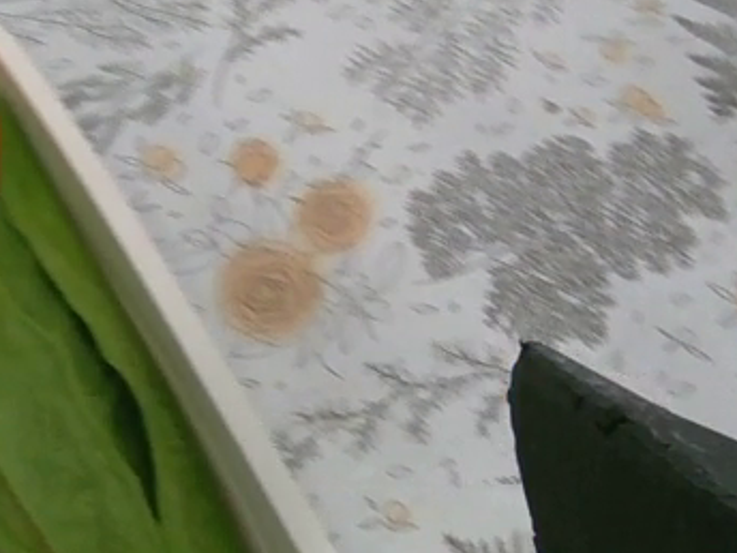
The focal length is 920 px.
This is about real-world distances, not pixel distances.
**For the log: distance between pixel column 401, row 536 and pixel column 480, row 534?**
0.028 m.

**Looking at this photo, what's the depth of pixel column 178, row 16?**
0.390 m.

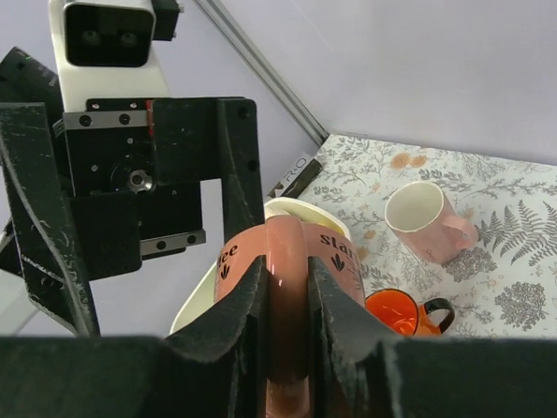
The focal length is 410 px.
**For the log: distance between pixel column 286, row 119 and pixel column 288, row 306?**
0.861 m.

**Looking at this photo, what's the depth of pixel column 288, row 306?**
0.122 m.

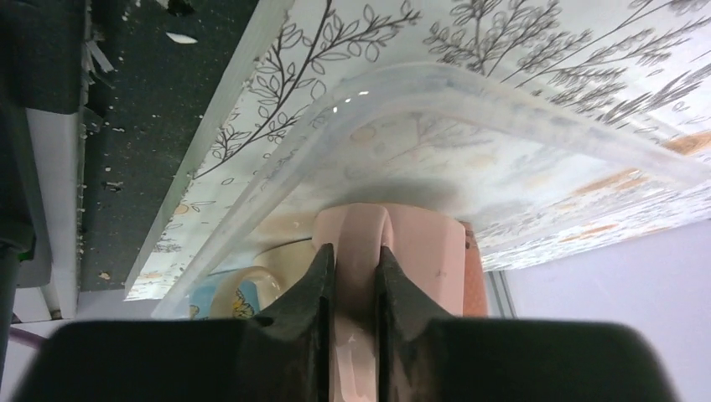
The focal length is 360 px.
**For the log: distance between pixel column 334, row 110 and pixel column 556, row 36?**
0.066 m.

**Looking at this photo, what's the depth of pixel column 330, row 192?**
0.175 m.

